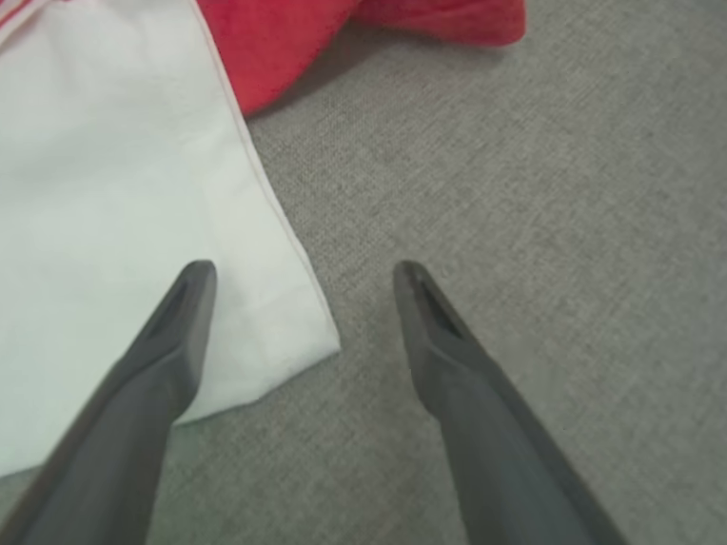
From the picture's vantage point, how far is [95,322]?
103 millimetres

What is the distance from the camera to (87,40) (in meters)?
0.12

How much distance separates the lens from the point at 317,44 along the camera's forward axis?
0.12 metres

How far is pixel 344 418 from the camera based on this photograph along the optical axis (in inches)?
4.08

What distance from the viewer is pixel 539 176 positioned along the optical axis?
0.13m

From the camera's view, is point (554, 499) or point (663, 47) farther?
point (663, 47)

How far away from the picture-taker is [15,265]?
4.18 inches

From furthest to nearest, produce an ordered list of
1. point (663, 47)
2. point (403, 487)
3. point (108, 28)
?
point (663, 47) → point (108, 28) → point (403, 487)

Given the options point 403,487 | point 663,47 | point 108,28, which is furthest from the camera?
point 663,47

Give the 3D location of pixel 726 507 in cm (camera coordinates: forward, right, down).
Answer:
(10.7, 7.9, 5.1)

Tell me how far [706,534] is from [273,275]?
4.30 inches

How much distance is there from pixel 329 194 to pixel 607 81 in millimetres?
96

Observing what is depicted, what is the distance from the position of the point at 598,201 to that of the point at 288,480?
107mm

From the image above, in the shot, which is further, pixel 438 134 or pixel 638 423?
pixel 438 134

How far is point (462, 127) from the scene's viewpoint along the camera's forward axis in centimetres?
13.5

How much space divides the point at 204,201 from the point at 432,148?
0.07 metres

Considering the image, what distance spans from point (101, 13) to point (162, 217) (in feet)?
0.23

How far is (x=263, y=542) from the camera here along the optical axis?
9.4 centimetres

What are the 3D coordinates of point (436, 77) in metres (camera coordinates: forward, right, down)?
(0.141, 0.022, -0.060)

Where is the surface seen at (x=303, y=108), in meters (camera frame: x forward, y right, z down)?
(0.133, -0.018, -0.048)

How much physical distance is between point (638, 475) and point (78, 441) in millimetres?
111

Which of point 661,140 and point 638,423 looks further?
point 661,140

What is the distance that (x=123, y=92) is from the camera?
0.388 ft
